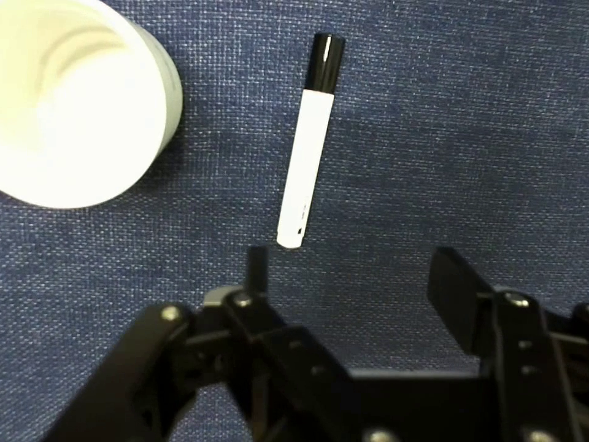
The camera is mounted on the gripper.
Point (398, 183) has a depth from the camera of 33.0 centimetres.
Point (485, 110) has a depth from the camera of 32.3 centimetres.
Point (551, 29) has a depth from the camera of 31.3 centimetres.
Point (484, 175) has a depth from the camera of 33.8 centimetres.
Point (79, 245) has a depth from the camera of 31.0 centimetres.
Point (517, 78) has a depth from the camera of 32.0 centimetres.
